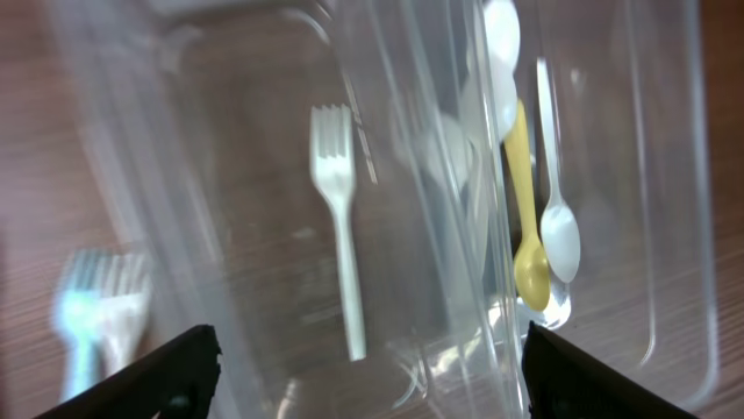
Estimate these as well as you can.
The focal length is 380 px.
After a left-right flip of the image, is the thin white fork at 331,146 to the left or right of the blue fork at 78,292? Left
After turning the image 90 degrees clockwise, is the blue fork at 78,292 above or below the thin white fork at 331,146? Above
